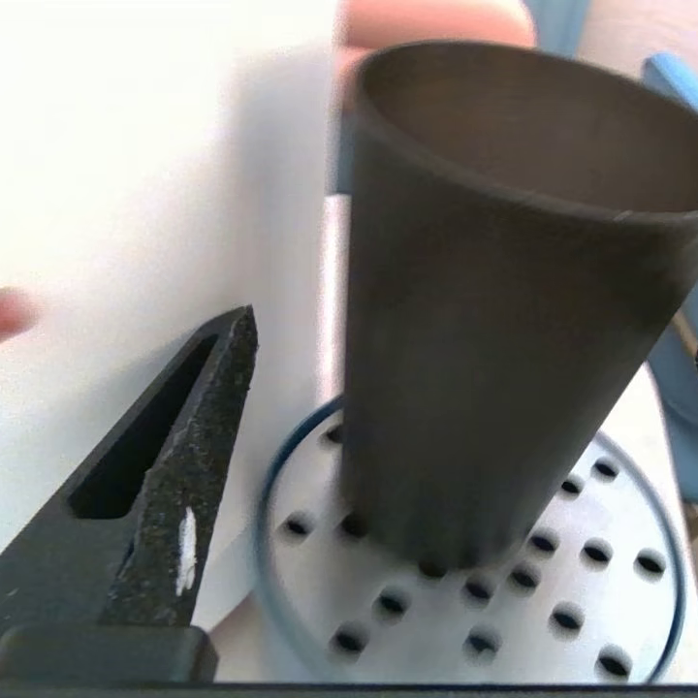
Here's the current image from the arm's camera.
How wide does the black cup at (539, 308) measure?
7.0cm
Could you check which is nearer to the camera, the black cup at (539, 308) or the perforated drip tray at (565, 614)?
The black cup
